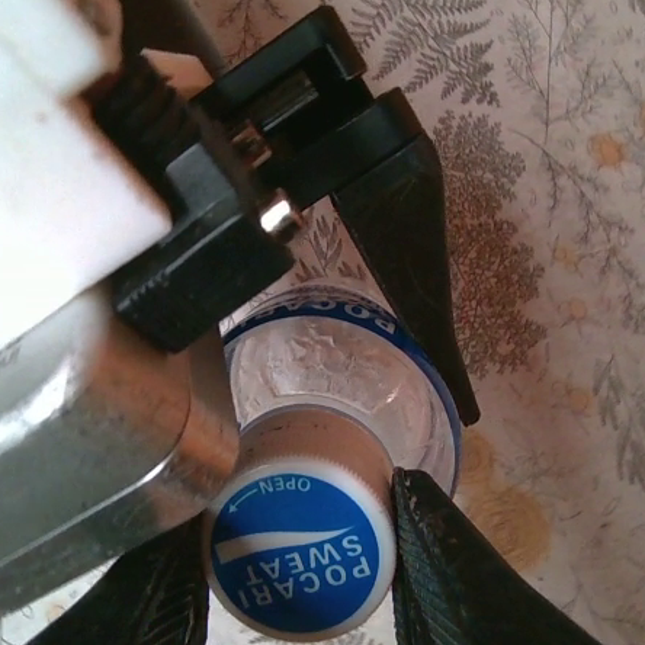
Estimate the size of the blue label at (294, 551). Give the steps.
Physical size ≈ 2.2 cm
Endpoints: (294, 474), (294, 631)
Size in pixels = 631 − 474 = 157 px
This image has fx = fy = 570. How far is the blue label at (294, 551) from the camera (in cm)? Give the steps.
Depth = focal length × physical size ÷ size in pixels = 570 × 2.2 ÷ 157 = 8.0 cm
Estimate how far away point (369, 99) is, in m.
0.100
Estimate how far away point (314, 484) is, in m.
0.081
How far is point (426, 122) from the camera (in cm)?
30.6
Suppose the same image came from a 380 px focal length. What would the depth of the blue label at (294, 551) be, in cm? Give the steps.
Depth = focal length × physical size ÷ size in pixels = 380 × 2.2 ÷ 157 = 5.3 cm
